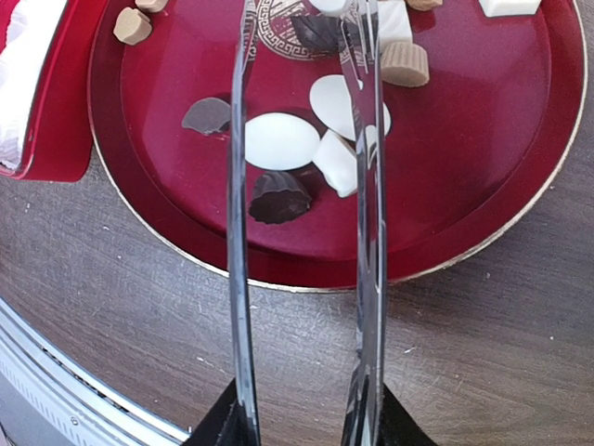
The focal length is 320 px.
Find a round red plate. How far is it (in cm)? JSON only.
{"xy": [483, 186], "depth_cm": 13.9}
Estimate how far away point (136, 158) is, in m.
0.18
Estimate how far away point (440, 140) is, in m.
0.14
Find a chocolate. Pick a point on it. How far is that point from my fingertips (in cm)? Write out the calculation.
Where the fingertips would meet: at (306, 389), depth: about 9.2 cm
Chocolate: at (281, 141), depth: about 14.3 cm
Forward = object depth - fingertip depth = 14.3 - 9.2 = 5.1 cm
Right of the fingertips: about -1.1 cm
Down from the fingertips: about -9.1 cm
Straight-line distance = sqrt(forward^2 + right^2 + down^2) = sqrt(5.1^2 + (-1.1)^2 + (-9.1)^2) = 10.5 cm
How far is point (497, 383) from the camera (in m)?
0.14
